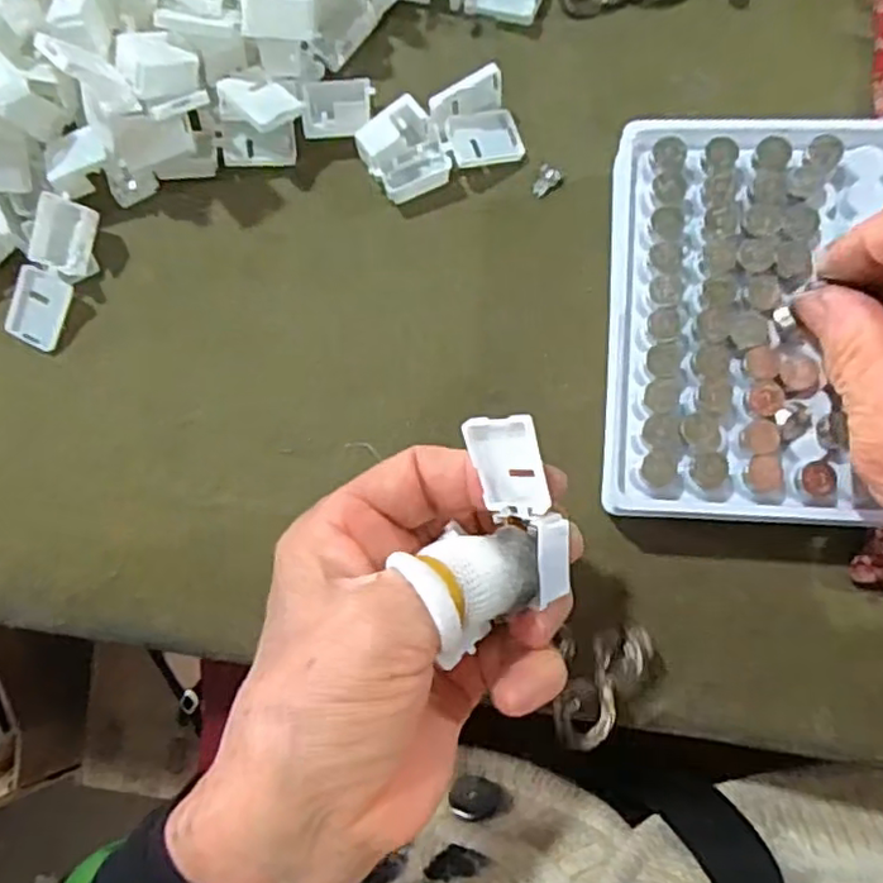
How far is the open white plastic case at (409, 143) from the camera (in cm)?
28.0
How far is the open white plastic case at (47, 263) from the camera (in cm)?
28.9
